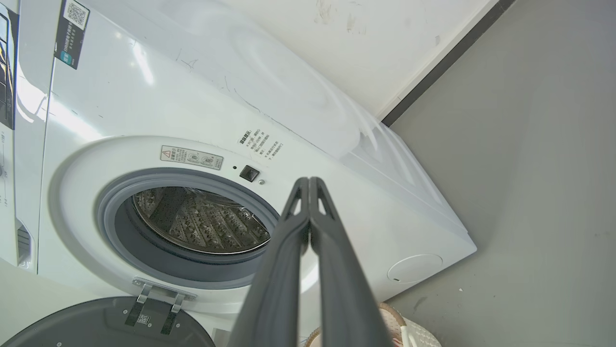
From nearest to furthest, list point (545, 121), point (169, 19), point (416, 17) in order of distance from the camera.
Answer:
point (169, 19)
point (545, 121)
point (416, 17)

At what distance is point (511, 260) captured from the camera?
426 millimetres

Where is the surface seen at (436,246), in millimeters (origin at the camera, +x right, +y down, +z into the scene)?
(247, 143, 443)

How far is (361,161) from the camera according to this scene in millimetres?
378

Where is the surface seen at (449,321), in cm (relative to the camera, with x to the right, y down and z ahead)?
(28.8, 30.2, 46.3)

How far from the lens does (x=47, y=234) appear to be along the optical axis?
390mm

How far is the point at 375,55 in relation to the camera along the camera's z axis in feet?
2.605

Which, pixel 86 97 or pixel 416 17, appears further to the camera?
pixel 416 17

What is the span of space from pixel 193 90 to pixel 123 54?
71 mm

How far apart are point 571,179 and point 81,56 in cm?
74.1

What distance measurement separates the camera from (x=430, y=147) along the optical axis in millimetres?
727

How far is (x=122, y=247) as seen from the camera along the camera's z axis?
17.53 inches

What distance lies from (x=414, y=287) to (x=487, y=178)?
0.308 meters

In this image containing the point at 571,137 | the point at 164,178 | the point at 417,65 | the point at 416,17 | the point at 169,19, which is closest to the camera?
the point at 169,19

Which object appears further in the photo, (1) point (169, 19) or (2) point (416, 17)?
(2) point (416, 17)

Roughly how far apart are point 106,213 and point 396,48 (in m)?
0.886

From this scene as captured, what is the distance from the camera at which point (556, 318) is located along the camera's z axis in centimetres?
33.9

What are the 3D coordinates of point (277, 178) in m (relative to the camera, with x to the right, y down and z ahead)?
(-0.043, 0.011, 0.351)

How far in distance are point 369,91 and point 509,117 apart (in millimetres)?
439

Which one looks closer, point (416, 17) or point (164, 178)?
point (164, 178)

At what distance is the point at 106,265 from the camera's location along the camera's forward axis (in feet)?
1.573

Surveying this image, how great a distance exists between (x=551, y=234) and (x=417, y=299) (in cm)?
28.9

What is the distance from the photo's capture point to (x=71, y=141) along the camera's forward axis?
0.933 ft
